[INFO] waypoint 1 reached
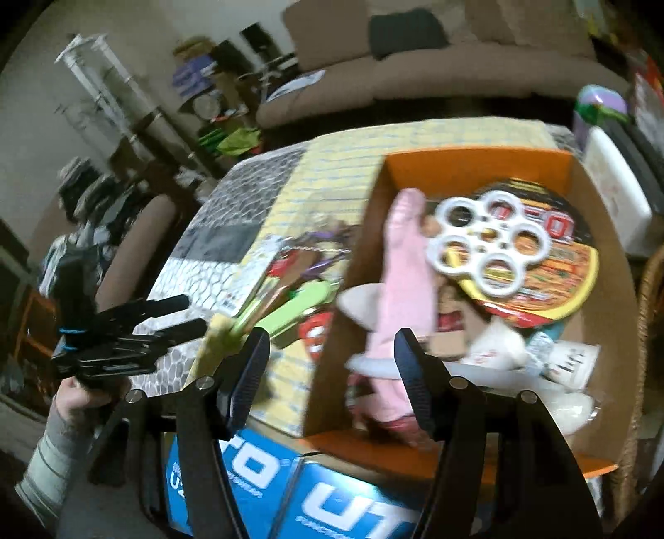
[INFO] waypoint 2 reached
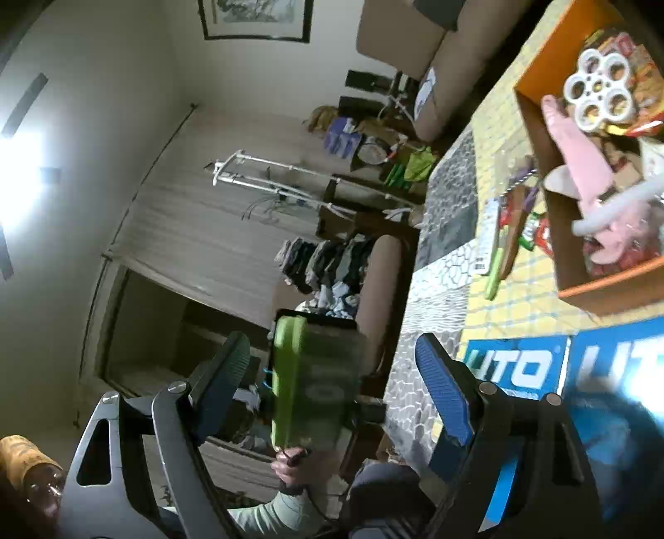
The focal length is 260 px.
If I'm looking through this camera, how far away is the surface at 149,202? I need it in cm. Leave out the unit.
188.6
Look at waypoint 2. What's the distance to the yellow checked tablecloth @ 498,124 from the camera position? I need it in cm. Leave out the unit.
39.9
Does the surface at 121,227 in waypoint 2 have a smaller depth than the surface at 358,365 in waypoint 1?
No.
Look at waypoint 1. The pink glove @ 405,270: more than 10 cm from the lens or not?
Yes.
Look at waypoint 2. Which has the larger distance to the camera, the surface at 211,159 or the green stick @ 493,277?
surface at 211,159
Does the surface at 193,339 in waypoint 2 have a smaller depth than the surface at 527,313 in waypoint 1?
No.
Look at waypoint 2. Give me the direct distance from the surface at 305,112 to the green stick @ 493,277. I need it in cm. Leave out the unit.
239.2
